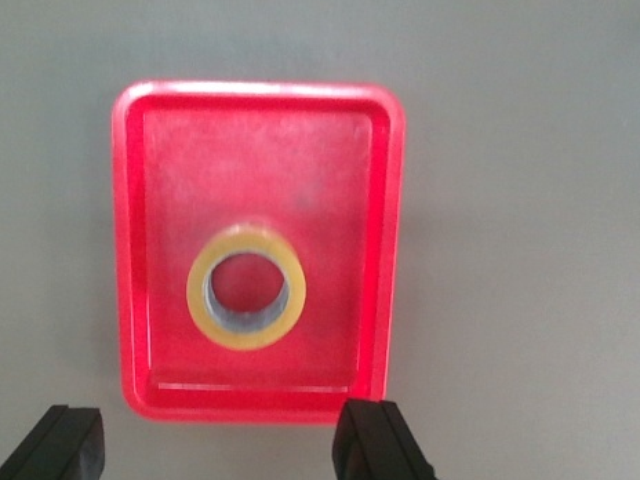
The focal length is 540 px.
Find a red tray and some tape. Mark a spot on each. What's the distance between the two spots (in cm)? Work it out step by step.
Red tray: at (159, 189), depth ≈ 51.9 cm
Tape: at (244, 237), depth ≈ 48.2 cm
Gap in the image plane ≈ 9.6 cm
Depth gap = 51.9 − 48.2 = 3.7 cm
Straight-line distance = √(gap in the image plane² + depth gap²) = √(9.6² + 3.7²) = 10.3 cm
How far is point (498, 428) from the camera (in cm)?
57.1
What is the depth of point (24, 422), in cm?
57.7
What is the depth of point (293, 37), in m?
0.490
